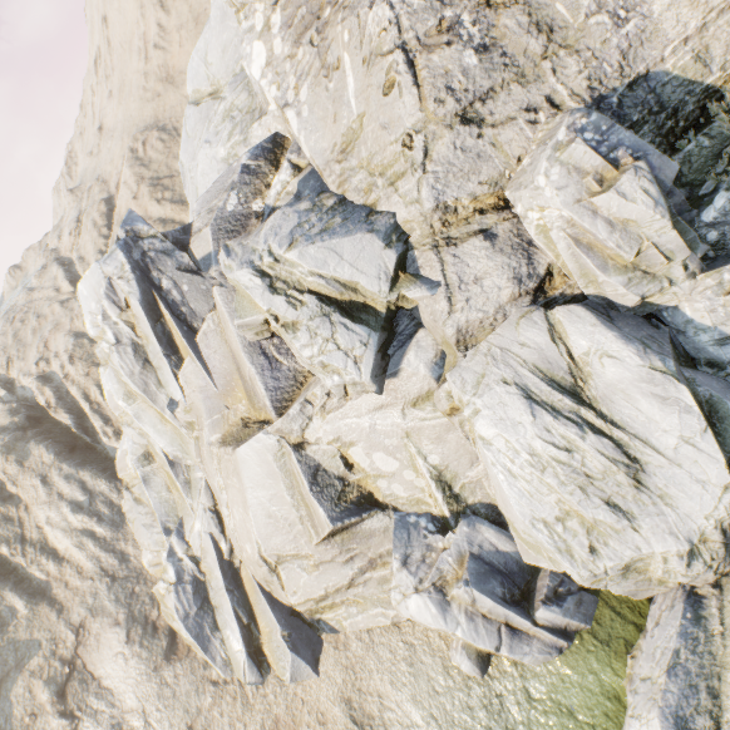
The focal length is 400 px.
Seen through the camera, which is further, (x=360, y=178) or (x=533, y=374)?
(x=360, y=178)

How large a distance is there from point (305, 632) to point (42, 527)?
52.6ft

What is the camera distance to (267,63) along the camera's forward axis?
1228 centimetres

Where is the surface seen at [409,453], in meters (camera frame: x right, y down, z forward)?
(1.31, 2.55, 11.65)

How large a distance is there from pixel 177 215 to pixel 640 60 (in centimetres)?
2388

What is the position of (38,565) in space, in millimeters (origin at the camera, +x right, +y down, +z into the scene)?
(-15879, 9716, 20099)

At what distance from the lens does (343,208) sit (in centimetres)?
1121

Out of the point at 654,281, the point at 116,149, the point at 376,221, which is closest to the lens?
the point at 654,281

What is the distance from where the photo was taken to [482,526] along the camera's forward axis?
1075cm

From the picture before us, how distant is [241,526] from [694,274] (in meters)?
15.0

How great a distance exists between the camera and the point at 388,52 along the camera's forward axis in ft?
31.8

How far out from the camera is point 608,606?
32.4 feet

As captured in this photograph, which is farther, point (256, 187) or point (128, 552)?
point (128, 552)

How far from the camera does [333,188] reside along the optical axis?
463 inches

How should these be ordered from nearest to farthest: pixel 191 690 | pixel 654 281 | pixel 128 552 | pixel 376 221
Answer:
pixel 654 281 → pixel 376 221 → pixel 191 690 → pixel 128 552

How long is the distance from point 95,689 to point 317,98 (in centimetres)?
2343

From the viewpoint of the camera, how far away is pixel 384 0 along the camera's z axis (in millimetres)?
9488

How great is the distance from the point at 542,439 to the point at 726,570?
458 centimetres

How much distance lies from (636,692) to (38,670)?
22.7 m

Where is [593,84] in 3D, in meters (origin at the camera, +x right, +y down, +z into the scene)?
(4.99, -6.10, 8.49)

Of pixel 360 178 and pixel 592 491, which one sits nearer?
pixel 592 491

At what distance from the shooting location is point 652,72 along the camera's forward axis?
8.09 meters

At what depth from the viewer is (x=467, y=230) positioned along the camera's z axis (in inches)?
388
